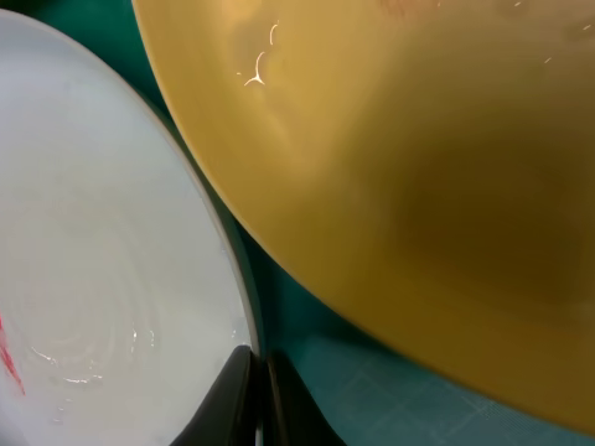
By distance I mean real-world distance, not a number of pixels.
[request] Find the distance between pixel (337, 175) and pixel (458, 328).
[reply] 4.5 centimeters.
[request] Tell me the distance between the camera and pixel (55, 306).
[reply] 13.8 centimeters.
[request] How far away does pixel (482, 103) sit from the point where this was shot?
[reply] 8.2 centimeters.
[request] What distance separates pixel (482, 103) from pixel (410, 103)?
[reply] 1.3 centimeters.
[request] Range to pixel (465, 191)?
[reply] 8.7 centimeters.
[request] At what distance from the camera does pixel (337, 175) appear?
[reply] 9.3 centimeters.
